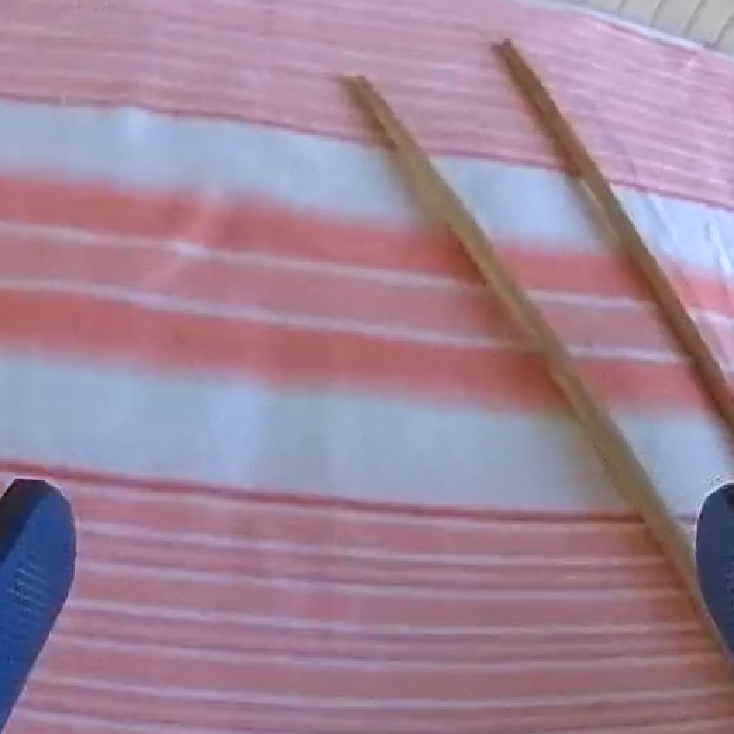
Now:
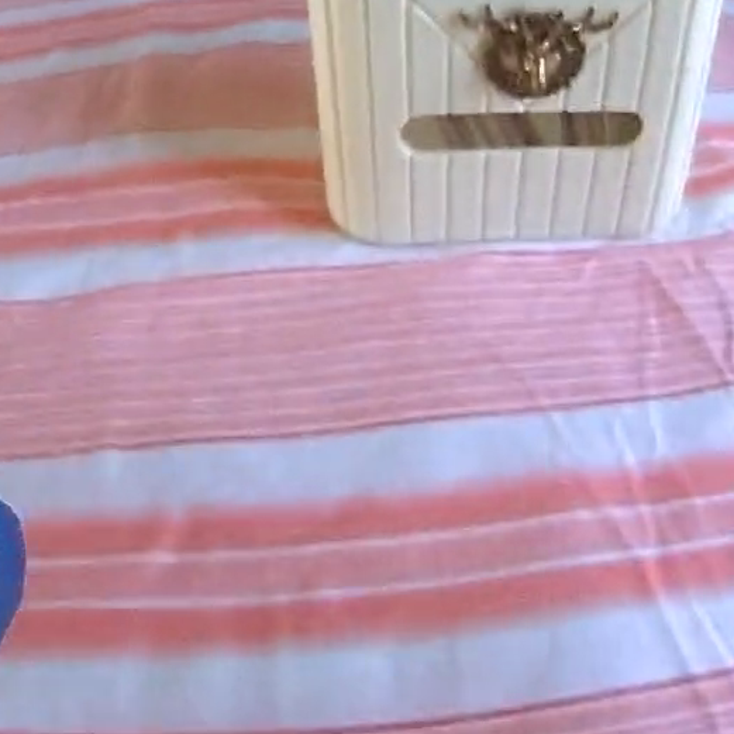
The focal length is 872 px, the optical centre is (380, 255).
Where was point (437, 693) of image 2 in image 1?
[519, 480]
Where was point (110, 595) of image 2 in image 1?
[115, 283]
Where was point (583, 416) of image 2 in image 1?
[681, 208]
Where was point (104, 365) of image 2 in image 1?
[139, 15]
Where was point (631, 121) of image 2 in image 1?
out of view
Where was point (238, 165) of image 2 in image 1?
out of view
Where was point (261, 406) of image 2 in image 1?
[330, 100]
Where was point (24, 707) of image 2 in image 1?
out of view
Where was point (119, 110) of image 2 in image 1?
out of view
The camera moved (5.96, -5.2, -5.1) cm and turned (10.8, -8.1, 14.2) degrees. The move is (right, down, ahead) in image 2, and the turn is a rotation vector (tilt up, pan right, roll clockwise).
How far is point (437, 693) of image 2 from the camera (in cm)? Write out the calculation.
Match in image 1: (519, 480)
Lens distortion: too large to triangulate
Estimated depth ≈ 23.1 cm
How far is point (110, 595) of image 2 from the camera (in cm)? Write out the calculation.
Match in image 1: (115, 283)
Lens distortion: too large to triangulate
Estimated depth ≈ 25.5 cm
